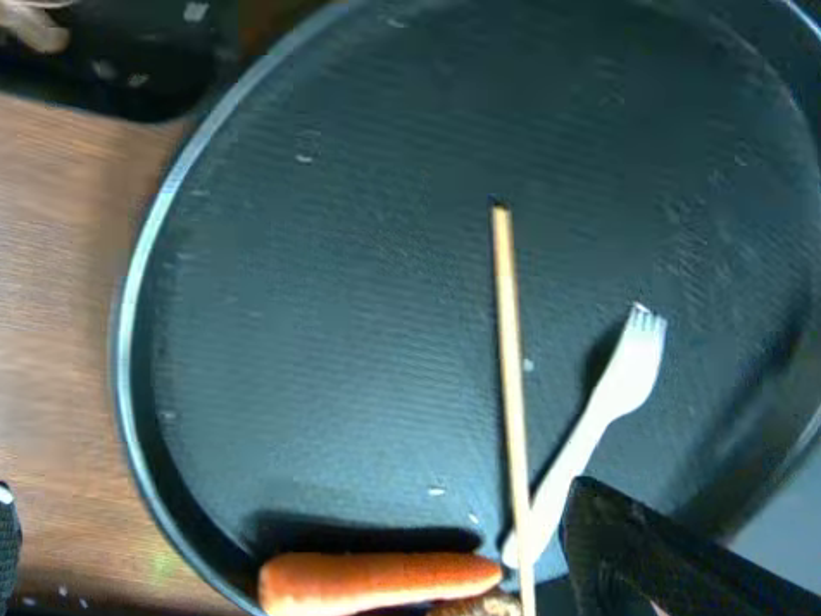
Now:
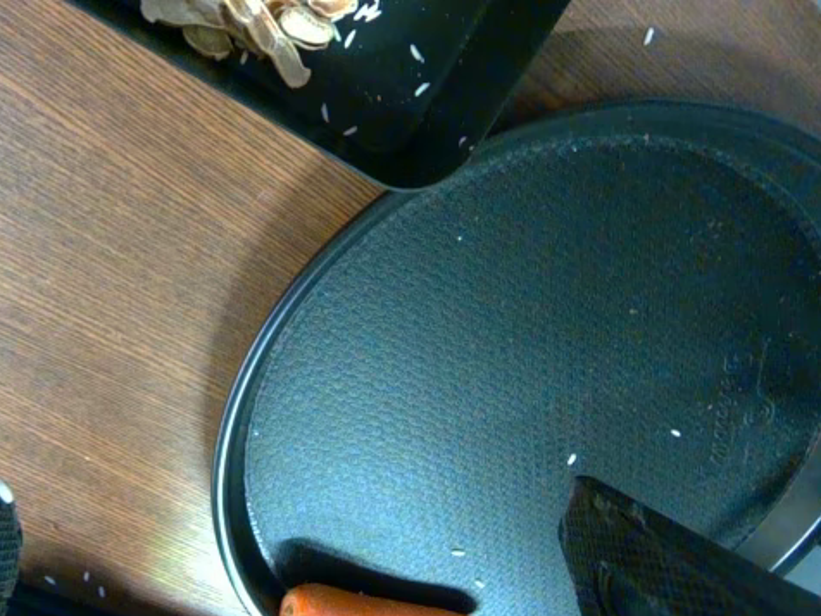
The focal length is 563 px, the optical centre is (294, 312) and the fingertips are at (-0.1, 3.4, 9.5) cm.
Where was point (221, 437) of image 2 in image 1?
[122, 429]
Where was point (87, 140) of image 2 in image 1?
out of view
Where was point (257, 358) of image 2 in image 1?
[131, 338]
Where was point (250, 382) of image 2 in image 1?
[136, 364]
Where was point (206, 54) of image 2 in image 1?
out of view
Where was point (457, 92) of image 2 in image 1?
[228, 2]
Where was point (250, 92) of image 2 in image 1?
[13, 75]
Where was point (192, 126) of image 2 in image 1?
out of view
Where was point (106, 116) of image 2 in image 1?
out of view
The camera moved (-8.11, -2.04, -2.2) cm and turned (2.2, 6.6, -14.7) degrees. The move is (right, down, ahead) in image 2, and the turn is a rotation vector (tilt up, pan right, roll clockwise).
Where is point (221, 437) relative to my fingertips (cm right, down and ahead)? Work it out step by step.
Match in image 1: (122, 429)
Lens distortion: small
Corrected for the turn = (122, 429) rotated by (-2.2, -6.6, 14.7) degrees = (18, 399)
Shift in x = 18 - 221 = -203 px
Pixels from centre = 18 - 294 = -276 px
Depth = (focal length · move right - pixels from centre · move ahead) / shift = (563 · (-8.11) - (-276) · (-2.2)) / (-203) = (-4565.93 - 607.2) / (-203) = -5173.13 / (-203) = 25.5 cm
Right of the camera = (x - centre x) · depth / focal length = (221 - 294) · 25.5 / 563 = -3.3 cm
Down from the camera = (y - centre y) · depth / focal length = (437 - 312) · 25.5 / 563 = 5.7 cm
Offset = (right, down, depth) - fingertips = (-3.3, 5.7, 25.5) - (-0.1, 3.4, 9.5) = (-3.2, 2.3, 16.0) cm
If I closed now, would that point be between the fingertips? no
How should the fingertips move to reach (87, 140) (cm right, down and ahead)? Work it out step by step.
Match in image 1: out of view, so can't triangulate
Depth by eye ≈ 21.6 cm
Right of the camera = (x - centre x) · depth / focal length = (87 - 294) · 21.6 / 563 = -7.9 cm
Down from the camera = (y - centre y) · depth / focal length = (140 - 312) · 21.6 / 563 = -6.6 cm
Offset = (right, down, depth) - fingertips = (-7.9, -6.6, 21.6) - (-0.1, 3.4, 9.5) = (-7.8, -10.0, 12.1) cm
If I closed now, would that point be between the fingertips? no
